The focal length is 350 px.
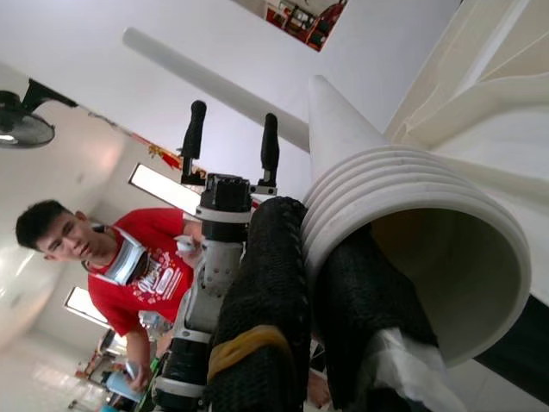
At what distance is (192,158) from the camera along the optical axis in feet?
1.326

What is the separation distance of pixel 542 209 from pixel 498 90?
133 millimetres

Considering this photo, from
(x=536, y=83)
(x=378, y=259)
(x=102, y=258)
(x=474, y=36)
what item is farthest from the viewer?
(x=102, y=258)

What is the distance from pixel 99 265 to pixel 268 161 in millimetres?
1158

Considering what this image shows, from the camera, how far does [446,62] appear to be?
431mm

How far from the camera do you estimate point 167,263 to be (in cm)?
139.8

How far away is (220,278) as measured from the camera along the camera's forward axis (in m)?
0.395

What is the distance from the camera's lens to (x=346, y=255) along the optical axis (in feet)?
0.210

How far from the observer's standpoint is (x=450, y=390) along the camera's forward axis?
66 millimetres

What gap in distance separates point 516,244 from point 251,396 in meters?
0.059

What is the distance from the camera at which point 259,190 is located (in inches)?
16.51

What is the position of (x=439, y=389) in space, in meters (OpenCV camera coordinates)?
(0.031, 0.034, 0.065)

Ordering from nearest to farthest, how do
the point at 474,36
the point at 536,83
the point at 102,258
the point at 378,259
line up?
the point at 378,259 < the point at 536,83 < the point at 474,36 < the point at 102,258

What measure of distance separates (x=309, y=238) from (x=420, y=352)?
31mm

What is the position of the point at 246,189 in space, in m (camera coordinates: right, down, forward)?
(-0.032, -0.019, 0.397)

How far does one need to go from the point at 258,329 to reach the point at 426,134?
1.269 feet

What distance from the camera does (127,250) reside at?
1.354 m

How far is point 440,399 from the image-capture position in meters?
0.065

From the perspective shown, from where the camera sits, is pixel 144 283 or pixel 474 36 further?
pixel 144 283

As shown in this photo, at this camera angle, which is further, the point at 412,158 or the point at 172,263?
the point at 172,263

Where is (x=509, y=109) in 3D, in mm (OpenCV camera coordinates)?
(187, -77, 274)

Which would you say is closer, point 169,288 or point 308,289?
point 308,289
